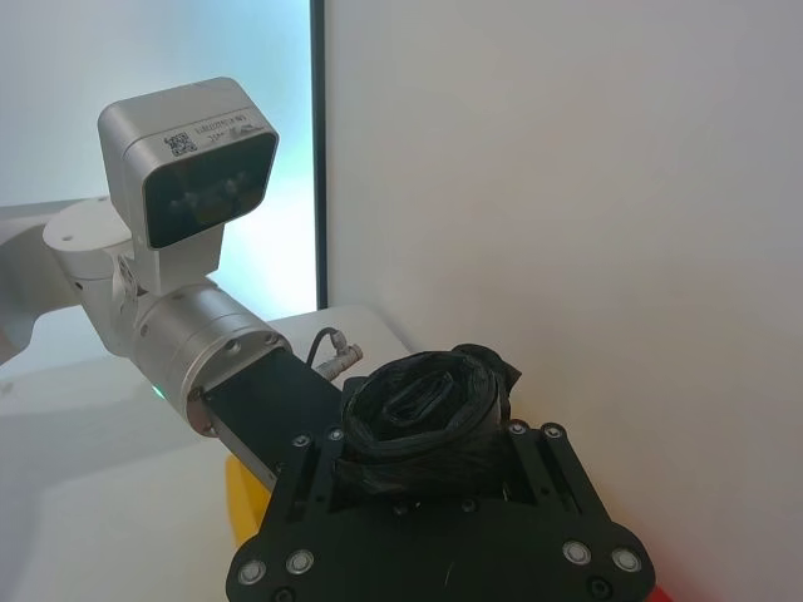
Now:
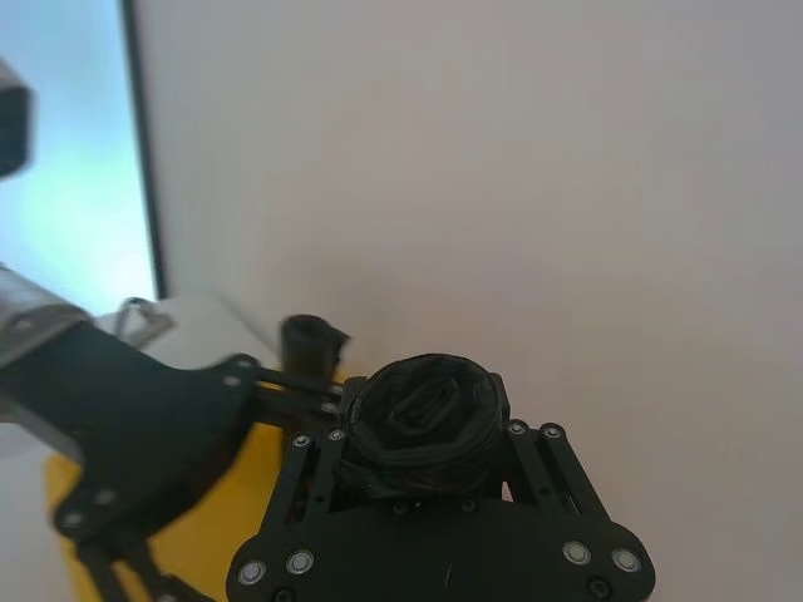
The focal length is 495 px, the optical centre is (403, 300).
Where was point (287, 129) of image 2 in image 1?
[463, 152]
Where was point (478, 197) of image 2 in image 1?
[689, 232]
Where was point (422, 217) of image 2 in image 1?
[612, 250]
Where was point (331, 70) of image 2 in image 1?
[517, 92]
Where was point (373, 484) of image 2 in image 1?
on the gripper
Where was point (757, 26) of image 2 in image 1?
out of view
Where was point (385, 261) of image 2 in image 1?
[562, 294]
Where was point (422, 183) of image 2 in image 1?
[615, 213]
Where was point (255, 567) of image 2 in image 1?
on the gripper
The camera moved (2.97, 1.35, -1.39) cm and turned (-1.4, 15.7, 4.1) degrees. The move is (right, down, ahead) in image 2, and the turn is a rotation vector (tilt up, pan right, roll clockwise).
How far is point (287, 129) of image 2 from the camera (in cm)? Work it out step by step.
Match in image 1: (463, 152)
Lens distortion: small
Without the rotation = (463, 152) rotated by (1.4, -15.7, -4.1) degrees = (315, 138)
Disparity in x = 315 − 287 = 28 px
Pixels from centre = 315 − 403 = -88 px
Depth = (focal length × move right − pixels from centre × move ahead) ÷ disparity = (495 × 2.97 − (-88) × (-1.39)) ÷ 28 = (1470.15 − 122.32) ÷ 28 = 1347.83 ÷ 28 = 48.1 cm
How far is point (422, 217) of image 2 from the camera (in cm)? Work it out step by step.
Match in image 1: (612, 250)
Lens distortion: small
Without the rotation = (612, 250) rotated by (1.4, -15.7, -4.1) degrees = (462, 232)
Disparity in x = 462 − 422 = 40 px
Pixels from centre = 462 − 403 = 59 px
Depth = (focal length × move right − pixels from centre × move ahead) ÷ disparity = (495 × 2.97 − 59 × (-1.39)) ÷ 40 = (1470.15 − (-82.01)) ÷ 40 = 1552.16 ÷ 40 = 38.8 cm
